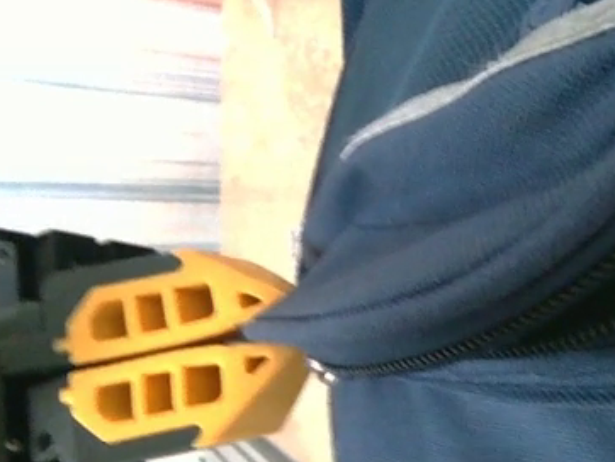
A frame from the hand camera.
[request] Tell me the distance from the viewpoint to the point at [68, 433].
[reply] 6.8 inches
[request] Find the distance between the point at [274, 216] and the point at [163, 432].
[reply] 18.0 inches
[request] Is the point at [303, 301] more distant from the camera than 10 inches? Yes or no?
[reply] no
